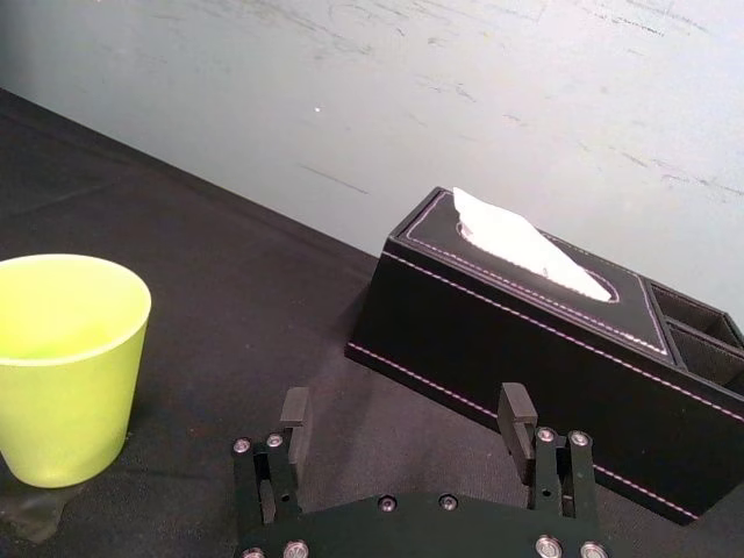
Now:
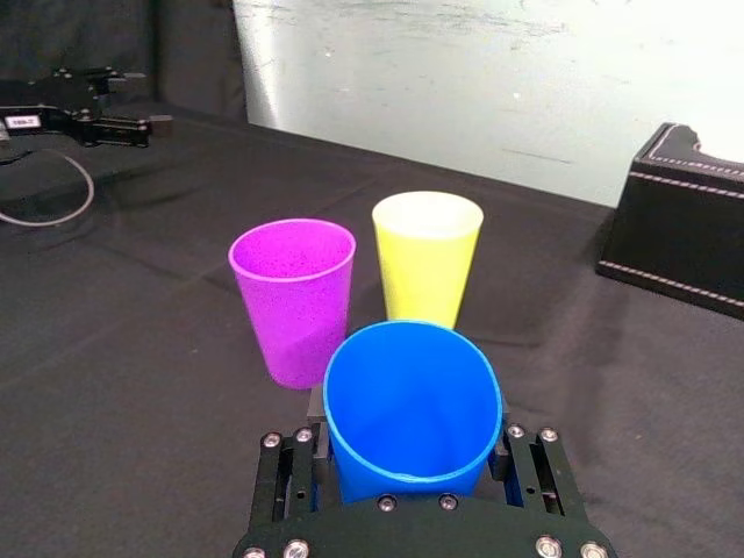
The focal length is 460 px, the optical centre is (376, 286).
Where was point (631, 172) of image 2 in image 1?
[385, 251]
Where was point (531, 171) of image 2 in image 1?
[326, 193]
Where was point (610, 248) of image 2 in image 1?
[360, 329]
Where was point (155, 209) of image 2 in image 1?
out of view
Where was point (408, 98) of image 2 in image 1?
[198, 81]
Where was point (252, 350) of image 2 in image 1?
out of view
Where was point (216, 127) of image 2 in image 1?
out of view
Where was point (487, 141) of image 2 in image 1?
[283, 151]
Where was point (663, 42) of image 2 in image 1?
[456, 92]
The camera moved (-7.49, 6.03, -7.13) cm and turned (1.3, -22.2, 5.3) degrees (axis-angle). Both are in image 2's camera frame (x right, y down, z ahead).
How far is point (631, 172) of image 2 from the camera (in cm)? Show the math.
Match in image 1: (385, 251)
Lens distortion: small
Without the rotation = (385, 251) rotated by (-1.3, 22.2, -5.3) degrees = (571, 249)
Parallax in y = 249 - 172 = 77 px
Pixels from centre = 249 - 286 = -37 px
Depth = (focal length × move down - pixels from centre × move ahead) / parallax = (460 × 6.03 - (-37) × (-7.13)) / 77 = (2773.8 - 263.81) / 77 = 2509.99 / 77 = 32.6 cm
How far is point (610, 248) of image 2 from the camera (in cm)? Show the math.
Match in image 1: (360, 329)
Lens distortion: small
Without the rotation = (360, 329) rotated by (-1.3, 22.2, -5.3) degrees = (550, 336)
Parallax in y = 336 - 248 = 88 px
Pixels from centre = 336 - 286 = 50 px
Depth = (focal length × move down - pixels from centre × move ahead) / parallax = (460 × 6.03 - 50 × (-7.13)) / 88 = (2773.8 - (-356.5)) / 88 = 3130.3 / 88 = 35.6 cm
